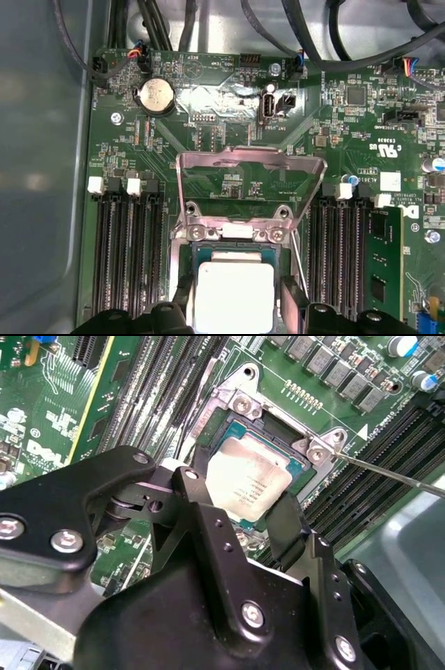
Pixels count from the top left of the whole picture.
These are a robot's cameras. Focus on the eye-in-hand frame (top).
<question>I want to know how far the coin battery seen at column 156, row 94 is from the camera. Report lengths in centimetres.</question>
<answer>16.2</answer>
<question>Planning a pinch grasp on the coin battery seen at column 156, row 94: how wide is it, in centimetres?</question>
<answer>2.2</answer>
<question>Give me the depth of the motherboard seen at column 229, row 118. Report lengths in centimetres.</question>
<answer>16.9</answer>
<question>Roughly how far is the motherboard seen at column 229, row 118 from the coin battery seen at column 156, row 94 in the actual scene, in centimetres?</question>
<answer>4.6</answer>
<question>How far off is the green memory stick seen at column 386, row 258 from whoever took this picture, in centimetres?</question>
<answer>14.4</answer>
